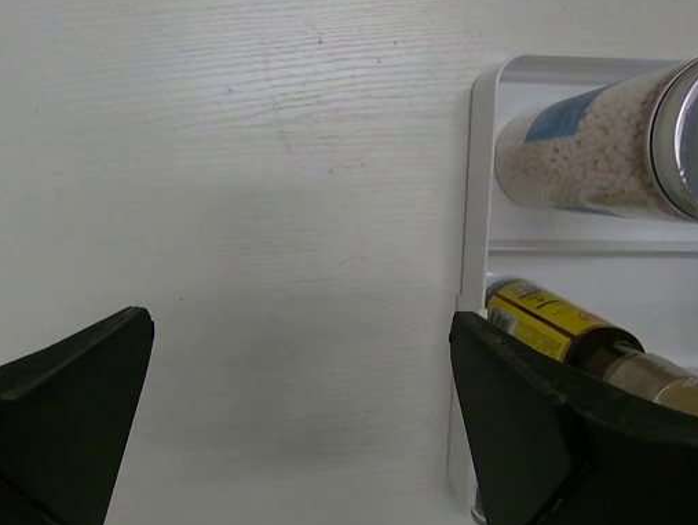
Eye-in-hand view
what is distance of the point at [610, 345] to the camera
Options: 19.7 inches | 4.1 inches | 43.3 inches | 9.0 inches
9.0 inches

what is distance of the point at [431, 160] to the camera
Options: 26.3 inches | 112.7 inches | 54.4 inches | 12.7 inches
12.7 inches

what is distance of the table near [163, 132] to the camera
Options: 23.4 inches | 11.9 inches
11.9 inches

